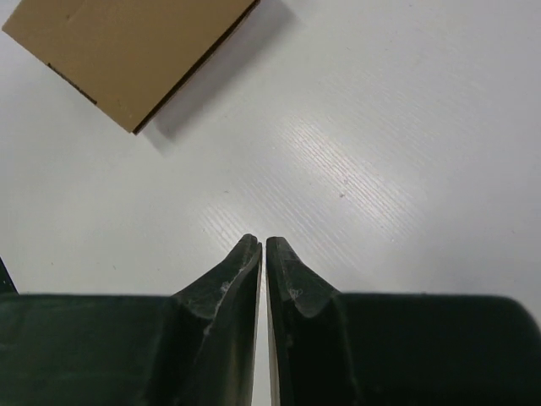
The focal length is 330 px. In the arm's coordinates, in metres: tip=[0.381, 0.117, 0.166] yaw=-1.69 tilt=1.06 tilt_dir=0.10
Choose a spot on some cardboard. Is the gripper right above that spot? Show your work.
Cardboard: pixel (127, 52)
Spot straight below the gripper: (329, 246)
Gap right in the image ≈ -0.166 m
Gap up in the image ≈ 0.174 m
Image right, in the arm's axes = (cos(yaw), sin(yaw)) = (cos(-1.69), sin(-1.69)) = (-0.119, -0.993)
Image up, in the arm's axes = (-sin(yaw), cos(yaw)) = (0.993, -0.119)
Move = gap right × image right + gap up × image up = -0.166 × (-0.119, -0.993) + 0.174 × (0.993, -0.119) = (0.193, 0.144) m
Target = tip + move = (0.381, 0.117) + (0.193, 0.144) = (0.574, 0.261) m
Length of the move = √(0.193² + 0.144²) = 0.241 m
Lined up (within 0.02 m)? 0.241 ≥ 0.02, so no
